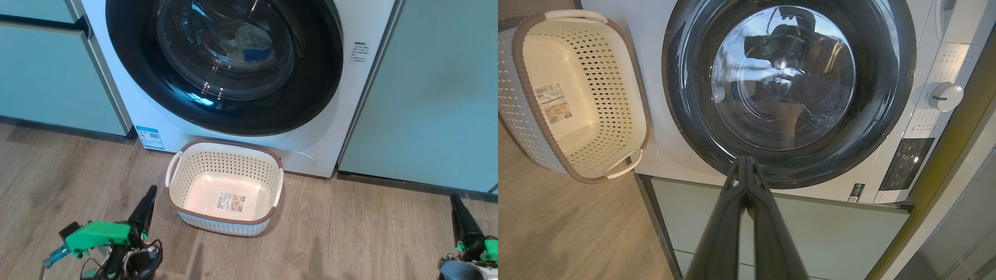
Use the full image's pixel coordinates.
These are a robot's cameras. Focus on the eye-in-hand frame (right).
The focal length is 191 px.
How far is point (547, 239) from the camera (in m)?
0.392
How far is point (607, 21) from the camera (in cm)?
35.2
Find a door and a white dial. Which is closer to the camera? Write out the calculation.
Door: at (680, 97), depth: about 42.5 cm
White dial: at (945, 96), depth: about 33.2 cm
Comparison: 33.2 < 42.5
Closer: white dial
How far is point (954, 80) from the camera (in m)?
0.331
